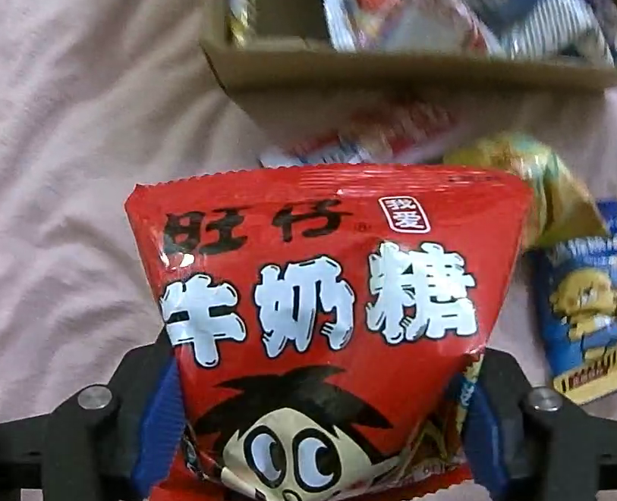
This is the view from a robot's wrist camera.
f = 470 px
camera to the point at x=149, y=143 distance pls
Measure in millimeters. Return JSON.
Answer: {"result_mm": 237}
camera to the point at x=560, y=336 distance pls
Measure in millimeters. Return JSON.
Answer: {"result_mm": 213}
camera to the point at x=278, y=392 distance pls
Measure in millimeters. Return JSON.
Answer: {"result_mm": 91}
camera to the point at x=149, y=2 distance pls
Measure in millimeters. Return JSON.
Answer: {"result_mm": 259}
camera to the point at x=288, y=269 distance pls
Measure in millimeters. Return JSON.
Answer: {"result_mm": 95}
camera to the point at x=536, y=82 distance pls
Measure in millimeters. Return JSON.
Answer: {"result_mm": 239}
